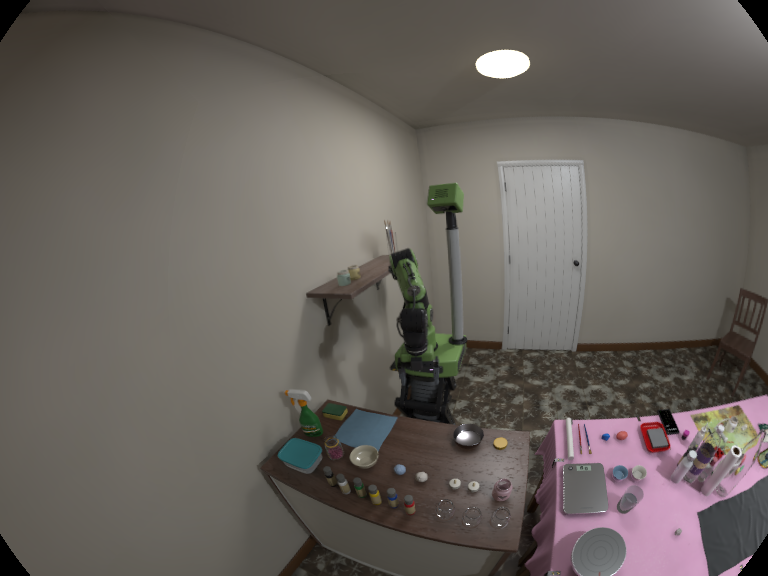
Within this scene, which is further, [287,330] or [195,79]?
[287,330]

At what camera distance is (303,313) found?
1.168 metres

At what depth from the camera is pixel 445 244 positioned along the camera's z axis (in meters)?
2.853

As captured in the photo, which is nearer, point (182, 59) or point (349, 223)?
point (182, 59)

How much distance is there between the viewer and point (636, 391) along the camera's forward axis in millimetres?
1648

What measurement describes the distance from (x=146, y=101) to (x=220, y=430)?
1.079 metres

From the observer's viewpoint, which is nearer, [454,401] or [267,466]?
[267,466]

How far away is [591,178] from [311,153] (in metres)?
2.531

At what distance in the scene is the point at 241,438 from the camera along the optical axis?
0.814m

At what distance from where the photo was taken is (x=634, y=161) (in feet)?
5.572

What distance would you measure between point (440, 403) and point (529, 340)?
209.4cm

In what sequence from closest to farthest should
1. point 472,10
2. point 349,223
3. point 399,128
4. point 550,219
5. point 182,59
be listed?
point 182,59 → point 472,10 → point 349,223 → point 399,128 → point 550,219

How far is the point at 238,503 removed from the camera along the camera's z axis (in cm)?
73.2

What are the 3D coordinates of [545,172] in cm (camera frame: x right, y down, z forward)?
(156.5, -111.9, 218.3)

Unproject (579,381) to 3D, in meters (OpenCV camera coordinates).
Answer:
(1.874, 0.896, 2.065)

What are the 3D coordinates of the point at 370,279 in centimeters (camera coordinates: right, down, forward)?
(-6.2, -3.9, 125.7)

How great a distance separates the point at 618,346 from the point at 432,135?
3130 millimetres

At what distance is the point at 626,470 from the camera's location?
0.548 m

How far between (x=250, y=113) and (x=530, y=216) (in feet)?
8.234

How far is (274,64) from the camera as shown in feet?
2.845

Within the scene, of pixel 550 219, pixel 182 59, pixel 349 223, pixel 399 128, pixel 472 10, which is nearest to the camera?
pixel 182 59

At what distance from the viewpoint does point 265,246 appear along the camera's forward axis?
0.965 m

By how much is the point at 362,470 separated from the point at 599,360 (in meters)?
2.809
